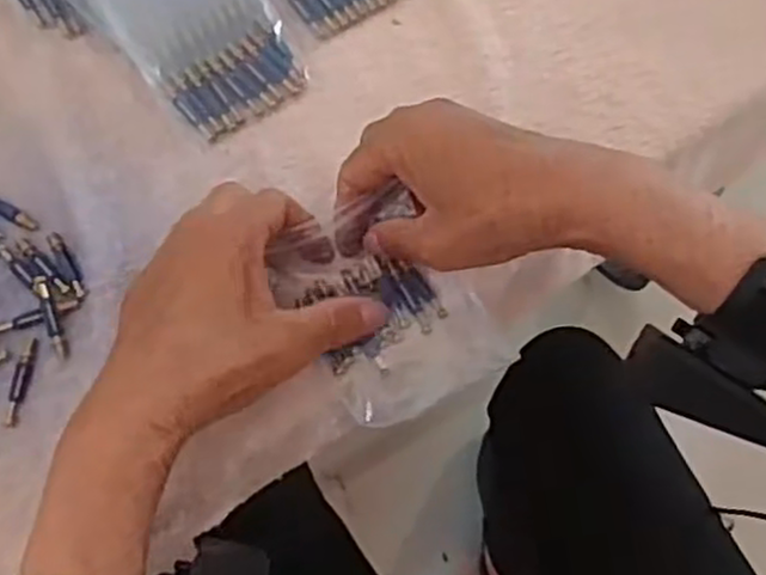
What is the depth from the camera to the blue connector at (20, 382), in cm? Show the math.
Opposite edges: (32, 337), (10, 427)
Physical size across the view ≈ 4.2 cm
Size in pixels = √((32 - 10)² + (427 - 337)²) = 93 px
Focal length ≈ 850 px
Depth = focal length · physical size / size in pixels = 850 · 4.2 / 93 = 38.4 cm
